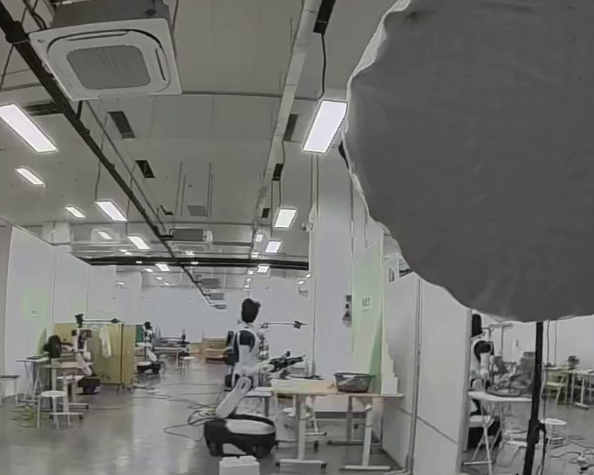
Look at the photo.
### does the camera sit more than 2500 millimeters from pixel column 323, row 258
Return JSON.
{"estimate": true}

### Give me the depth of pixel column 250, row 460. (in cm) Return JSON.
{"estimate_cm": 300}

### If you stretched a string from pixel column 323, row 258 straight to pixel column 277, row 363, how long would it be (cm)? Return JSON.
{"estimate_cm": 253}

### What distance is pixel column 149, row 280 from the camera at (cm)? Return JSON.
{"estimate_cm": 731}

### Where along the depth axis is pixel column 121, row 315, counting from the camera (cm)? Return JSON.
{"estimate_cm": 696}

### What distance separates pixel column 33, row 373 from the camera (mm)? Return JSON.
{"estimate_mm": 5399}

